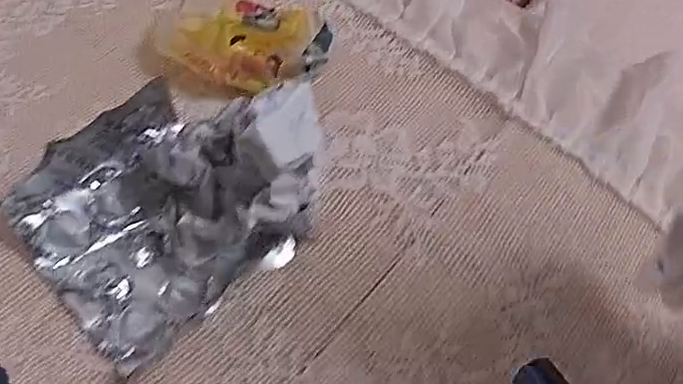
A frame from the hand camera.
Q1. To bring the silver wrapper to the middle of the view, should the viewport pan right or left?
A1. left

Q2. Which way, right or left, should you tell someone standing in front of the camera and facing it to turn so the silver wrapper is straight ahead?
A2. right

